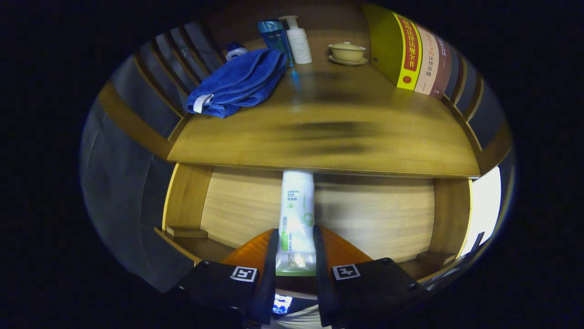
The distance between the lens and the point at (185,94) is 195 millimetres.
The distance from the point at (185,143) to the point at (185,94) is 116 millimetres.
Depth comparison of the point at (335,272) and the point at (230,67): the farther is the point at (230,67).
